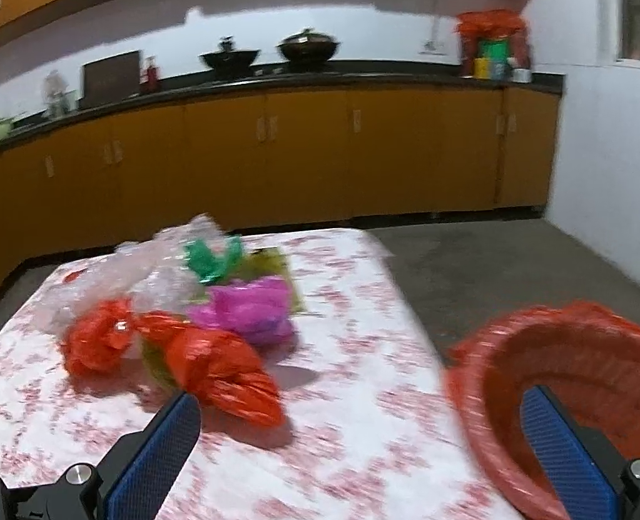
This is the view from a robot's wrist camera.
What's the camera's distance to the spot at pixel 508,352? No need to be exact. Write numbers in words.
one foot
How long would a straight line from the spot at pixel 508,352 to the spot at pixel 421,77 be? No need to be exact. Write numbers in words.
five feet
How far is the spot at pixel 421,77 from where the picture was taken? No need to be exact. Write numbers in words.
five feet
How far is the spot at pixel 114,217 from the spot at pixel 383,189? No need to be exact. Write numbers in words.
four feet
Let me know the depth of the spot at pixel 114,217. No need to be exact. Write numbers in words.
six feet
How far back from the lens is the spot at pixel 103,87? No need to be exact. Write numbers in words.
six feet
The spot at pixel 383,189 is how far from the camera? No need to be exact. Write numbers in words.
six feet
